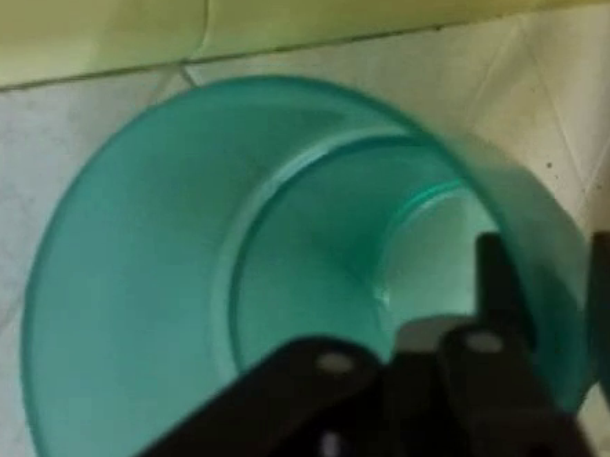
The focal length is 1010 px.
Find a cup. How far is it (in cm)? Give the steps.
Position in the image: (122, 286)
Endpoints: (24, 317), (565, 214)
Span in pixels = √((565 - 24)² + (317 - 214)²) = 551 px
True span ≈ 10.2 cm
Depth = focal length × true span / span in pixels = 1010 × 10.2 / 551 = 18.7 cm
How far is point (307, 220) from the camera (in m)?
0.216
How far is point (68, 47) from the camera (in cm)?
17.5
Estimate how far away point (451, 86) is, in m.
0.295
